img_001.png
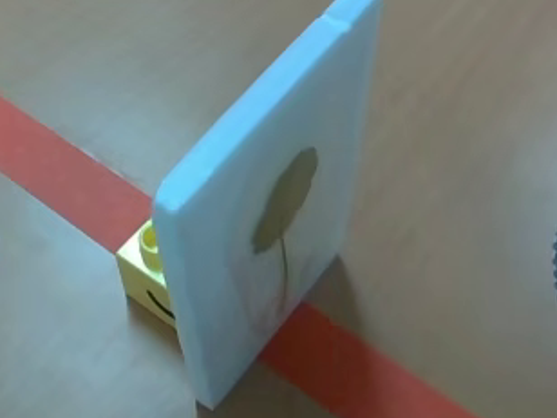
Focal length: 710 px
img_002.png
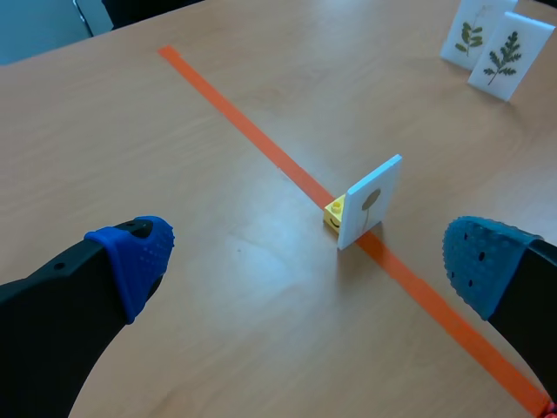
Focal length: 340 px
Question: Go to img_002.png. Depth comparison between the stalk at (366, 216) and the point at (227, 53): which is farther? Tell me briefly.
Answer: The point at (227, 53) is the farther one.

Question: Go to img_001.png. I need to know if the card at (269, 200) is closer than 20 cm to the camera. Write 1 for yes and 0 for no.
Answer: 1

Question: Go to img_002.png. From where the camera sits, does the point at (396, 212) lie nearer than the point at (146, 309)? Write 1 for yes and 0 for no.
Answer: 0

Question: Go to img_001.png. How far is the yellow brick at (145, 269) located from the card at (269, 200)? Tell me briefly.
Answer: Looks like 4.7 cm.

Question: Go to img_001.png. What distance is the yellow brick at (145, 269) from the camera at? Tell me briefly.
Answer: About 15.7 cm from the camera.

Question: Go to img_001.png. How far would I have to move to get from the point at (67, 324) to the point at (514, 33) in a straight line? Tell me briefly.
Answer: Roughly 16.7 cm.

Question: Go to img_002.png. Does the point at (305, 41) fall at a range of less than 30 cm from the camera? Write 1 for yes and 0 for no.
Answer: 0

